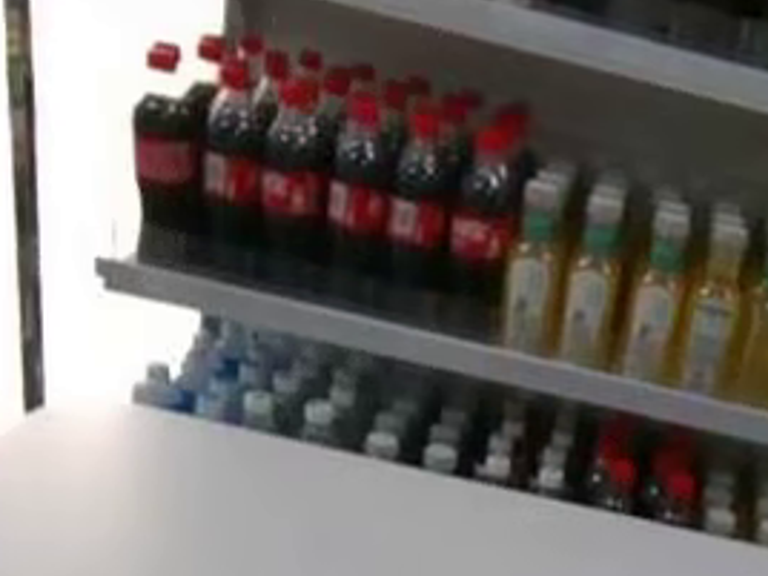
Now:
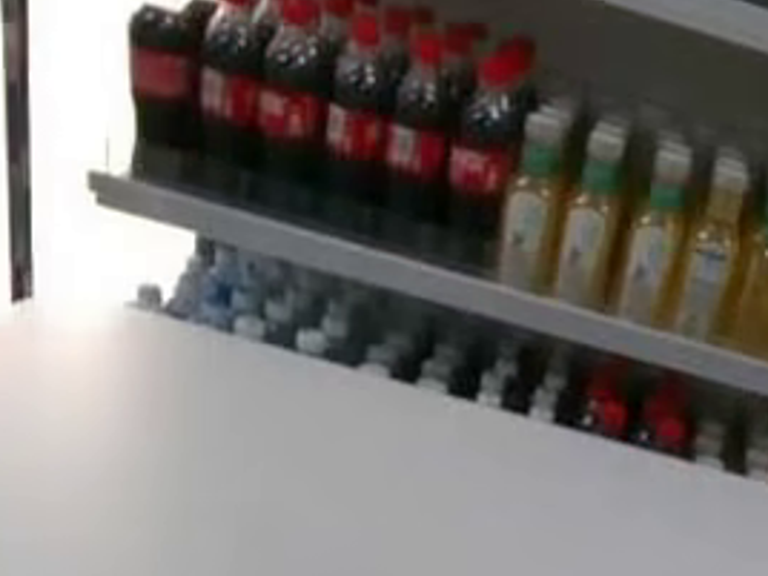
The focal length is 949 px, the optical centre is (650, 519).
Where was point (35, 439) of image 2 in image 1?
[59, 557]
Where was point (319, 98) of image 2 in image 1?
[321, 176]
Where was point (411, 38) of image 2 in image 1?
[408, 111]
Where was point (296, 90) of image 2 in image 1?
[298, 169]
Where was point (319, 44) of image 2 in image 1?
[319, 123]
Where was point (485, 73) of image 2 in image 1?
[482, 141]
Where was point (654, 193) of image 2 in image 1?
[655, 252]
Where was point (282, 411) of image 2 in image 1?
[301, 509]
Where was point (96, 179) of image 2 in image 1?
[102, 264]
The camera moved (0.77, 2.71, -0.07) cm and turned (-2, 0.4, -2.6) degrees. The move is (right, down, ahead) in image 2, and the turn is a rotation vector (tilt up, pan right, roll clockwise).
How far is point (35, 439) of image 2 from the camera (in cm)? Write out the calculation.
Match in image 1: (59, 557)
Lens distortion: small
Without the rotation = (59, 557) rotated by (2, -0.4, 2.6) degrees = (50, 497)
Shift in y = 497 - 439 = 58 px
Pixels from centre = 497 - 519 = -22 px
Depth = (focal length × move down - pixels from centre × move ahead) / shift = (949 × 2.71 - (-22) × (-0.07)) / 58 = (2571.79 - 1.54) / 58 = 2570.25 / 58 = 44.3 cm
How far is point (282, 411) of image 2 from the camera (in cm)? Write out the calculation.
Match in image 1: (301, 509)
Lens distortion: small
Without the rotation = (301, 509) rotated by (2, -0.4, 2.6) degrees = (295, 460)
Shift in y = 460 - 411 = 49 px
Pixels from centre = 460 - 519 = -59 px
Depth = (focal length × move down - pixels from centre × move ahead) / shift = (949 × 2.71 - (-59) × (-0.07)) / 49 = (2571.79 - 4.13) / 49 = 2567.66 / 49 = 52.4 cm
